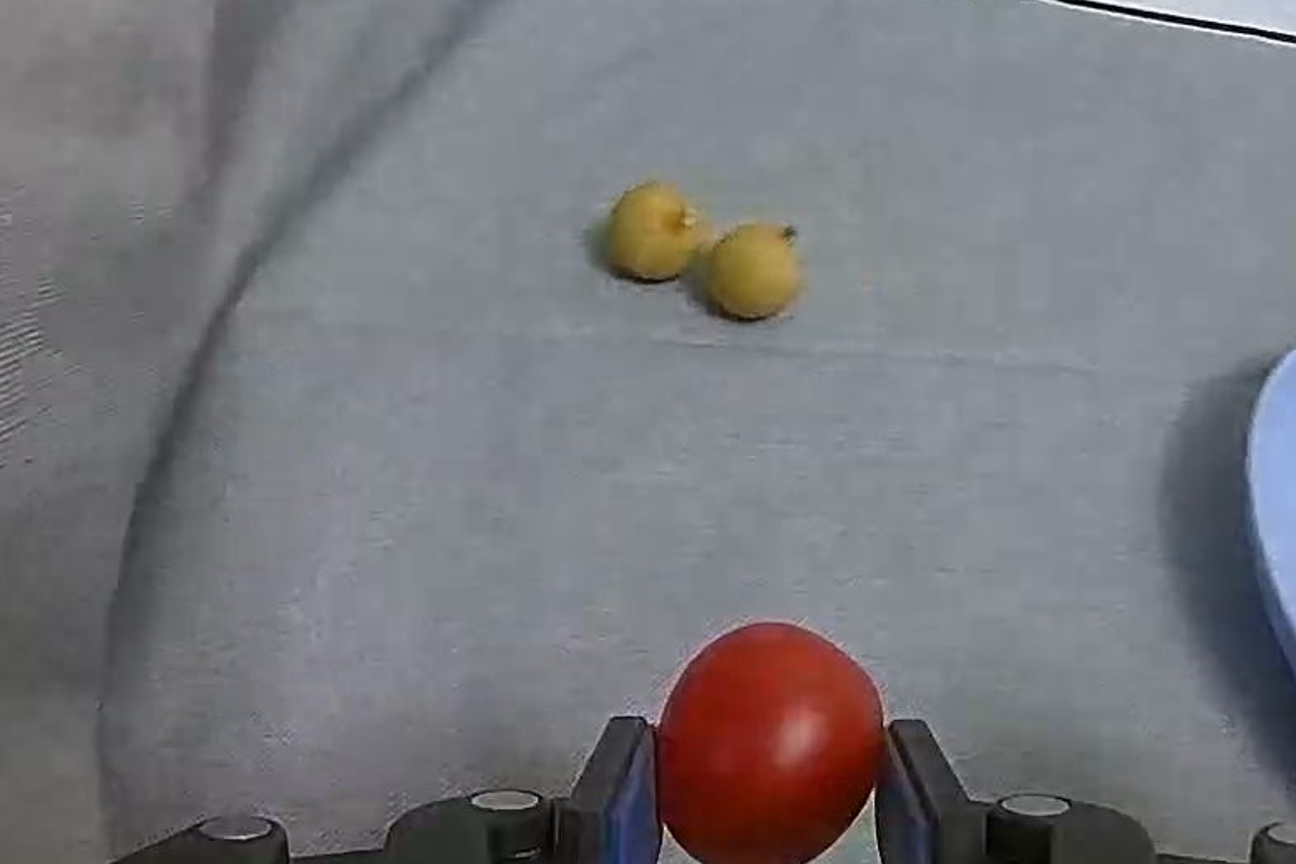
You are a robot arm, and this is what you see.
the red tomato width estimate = 2.7 centimetres
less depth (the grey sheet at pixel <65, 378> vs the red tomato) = the red tomato
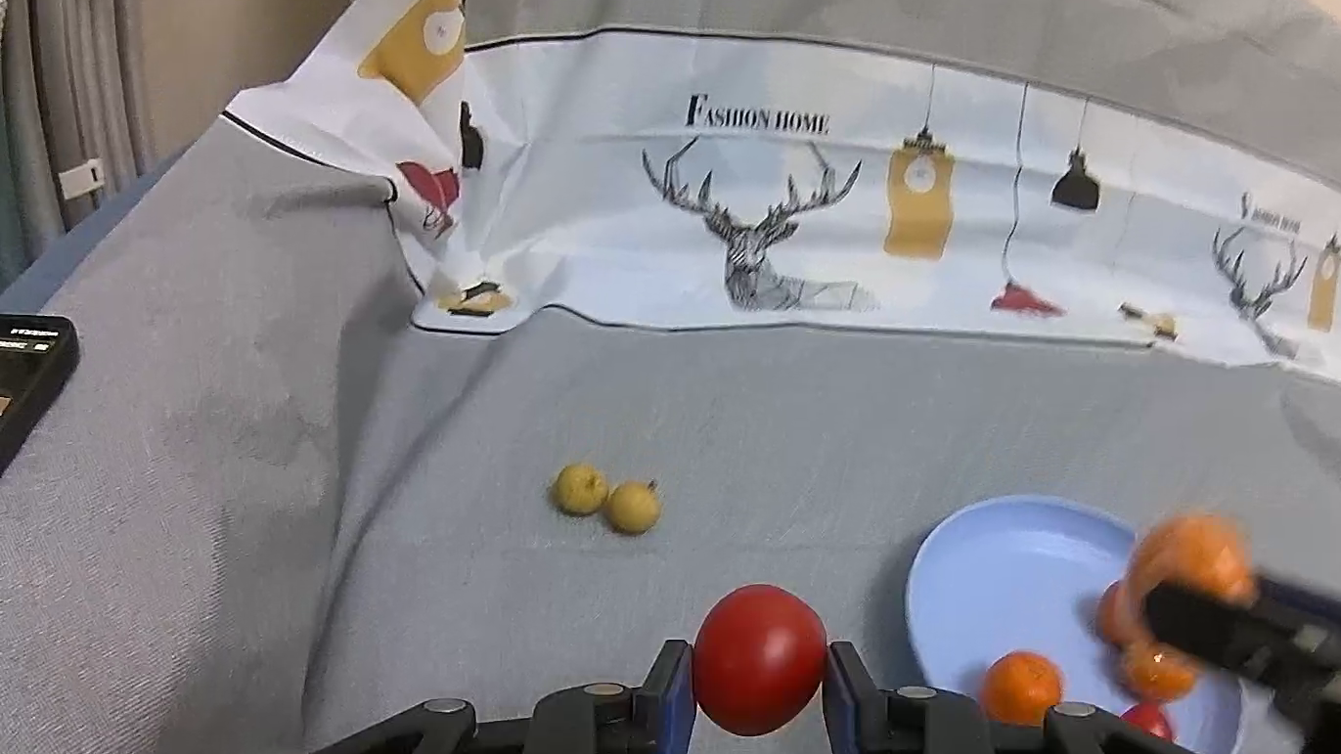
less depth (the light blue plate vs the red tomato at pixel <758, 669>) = the red tomato
